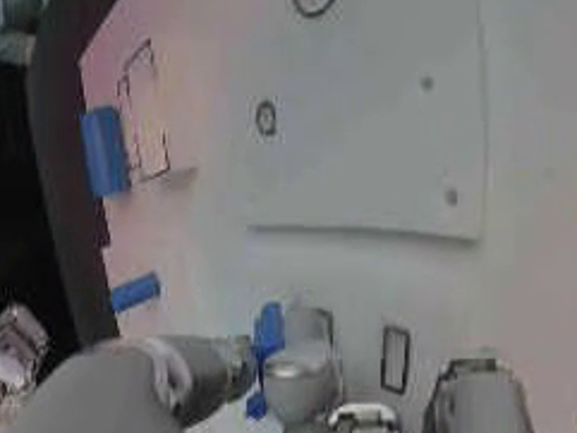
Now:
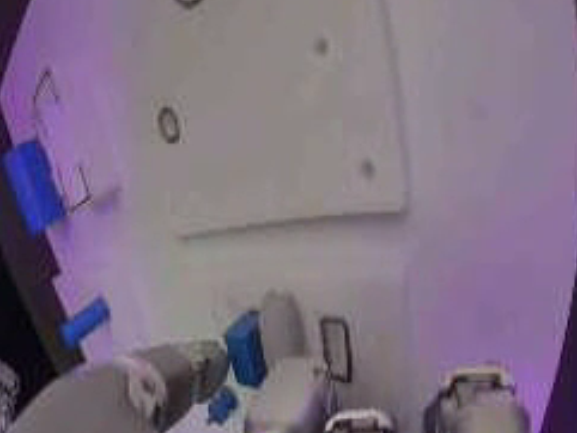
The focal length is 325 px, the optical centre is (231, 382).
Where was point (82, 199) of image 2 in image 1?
[159, 171]
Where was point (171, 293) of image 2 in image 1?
[231, 281]
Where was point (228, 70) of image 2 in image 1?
[335, 82]
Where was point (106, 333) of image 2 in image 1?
[152, 310]
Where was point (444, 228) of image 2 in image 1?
[507, 264]
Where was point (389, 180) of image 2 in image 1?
[468, 211]
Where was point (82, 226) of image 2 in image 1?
[146, 200]
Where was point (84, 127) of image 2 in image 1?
[175, 103]
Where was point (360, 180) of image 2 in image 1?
[443, 206]
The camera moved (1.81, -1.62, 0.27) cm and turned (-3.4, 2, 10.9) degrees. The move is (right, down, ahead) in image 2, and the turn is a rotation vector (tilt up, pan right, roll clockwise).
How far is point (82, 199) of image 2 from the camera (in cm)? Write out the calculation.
Same point in image 1: (159, 171)
Lens distortion: too large to triangulate
Estimated depth ≈ 16.6 cm
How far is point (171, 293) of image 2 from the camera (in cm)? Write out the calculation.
Same point in image 1: (231, 281)
Lens distortion: too large to triangulate
Estimated depth ≈ 18.3 cm
